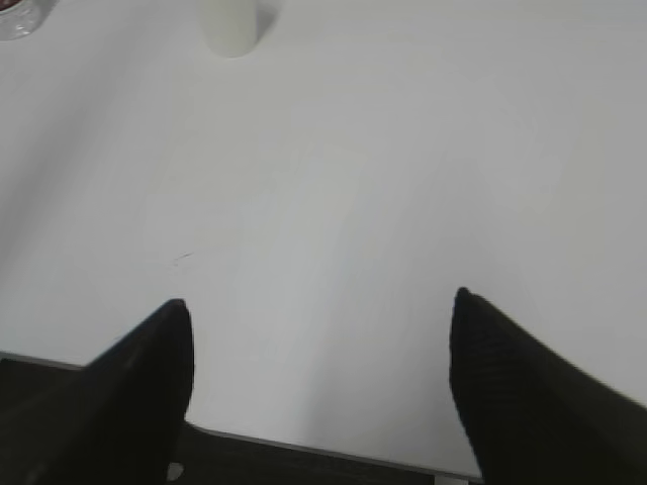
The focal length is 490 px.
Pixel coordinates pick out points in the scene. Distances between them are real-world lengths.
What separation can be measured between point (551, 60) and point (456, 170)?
18.8cm

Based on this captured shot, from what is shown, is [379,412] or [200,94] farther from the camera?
[200,94]

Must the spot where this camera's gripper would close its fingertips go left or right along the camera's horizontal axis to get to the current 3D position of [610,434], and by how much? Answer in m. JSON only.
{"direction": "right", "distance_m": 0.039}

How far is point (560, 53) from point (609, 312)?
0.969 ft

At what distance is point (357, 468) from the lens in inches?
12.29

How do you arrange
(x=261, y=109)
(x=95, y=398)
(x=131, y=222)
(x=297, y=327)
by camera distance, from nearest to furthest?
1. (x=95, y=398)
2. (x=297, y=327)
3. (x=131, y=222)
4. (x=261, y=109)

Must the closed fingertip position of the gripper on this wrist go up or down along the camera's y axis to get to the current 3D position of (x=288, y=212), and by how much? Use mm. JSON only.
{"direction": "up", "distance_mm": 35}

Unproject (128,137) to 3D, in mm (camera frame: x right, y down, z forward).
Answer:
(-184, -81, 466)

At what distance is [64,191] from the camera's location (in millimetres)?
431

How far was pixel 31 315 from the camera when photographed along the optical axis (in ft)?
1.205

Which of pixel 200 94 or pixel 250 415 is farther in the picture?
pixel 200 94

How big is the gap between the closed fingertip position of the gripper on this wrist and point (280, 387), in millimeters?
232

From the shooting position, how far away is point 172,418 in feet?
0.343

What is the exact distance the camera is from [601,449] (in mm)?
63

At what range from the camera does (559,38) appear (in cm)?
53.5

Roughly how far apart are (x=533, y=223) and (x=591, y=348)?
0.105 m

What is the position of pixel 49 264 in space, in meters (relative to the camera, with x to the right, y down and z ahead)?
(-0.216, 0.031, 0.391)

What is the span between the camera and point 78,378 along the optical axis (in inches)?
3.28

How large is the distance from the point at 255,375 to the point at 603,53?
1.558 ft

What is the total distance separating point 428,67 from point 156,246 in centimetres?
32.2

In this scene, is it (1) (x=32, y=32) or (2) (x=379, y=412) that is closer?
(2) (x=379, y=412)

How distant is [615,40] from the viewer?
0.532 meters

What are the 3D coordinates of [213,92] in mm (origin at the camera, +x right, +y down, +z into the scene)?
(-112, -132, 499)

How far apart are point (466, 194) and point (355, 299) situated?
0.137m

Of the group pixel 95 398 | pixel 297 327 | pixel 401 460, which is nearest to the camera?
pixel 95 398

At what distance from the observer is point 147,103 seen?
0.492 metres

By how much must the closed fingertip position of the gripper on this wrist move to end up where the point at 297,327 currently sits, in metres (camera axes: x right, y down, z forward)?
(-0.019, 0.049, 0.237)
